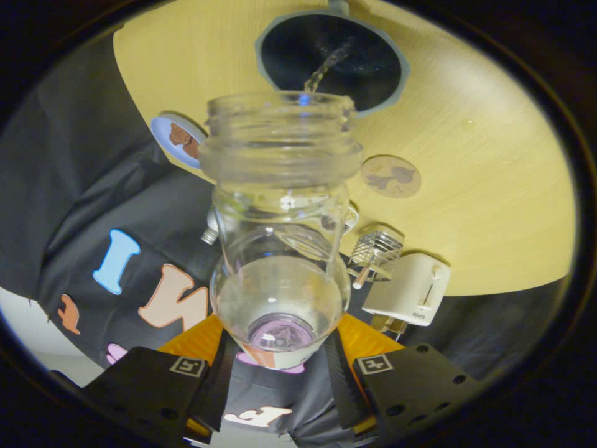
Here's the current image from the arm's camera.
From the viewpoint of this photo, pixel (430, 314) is 12.0 inches away.
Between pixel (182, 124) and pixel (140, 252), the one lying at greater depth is pixel (140, 252).
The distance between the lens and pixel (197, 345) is 3.0 inches.
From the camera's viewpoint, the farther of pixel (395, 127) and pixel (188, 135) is pixel (188, 135).
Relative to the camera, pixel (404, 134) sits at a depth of 7.3 inches.
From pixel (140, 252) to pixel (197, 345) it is 30.8 inches.
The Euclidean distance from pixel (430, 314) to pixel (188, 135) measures 25.4 inches.
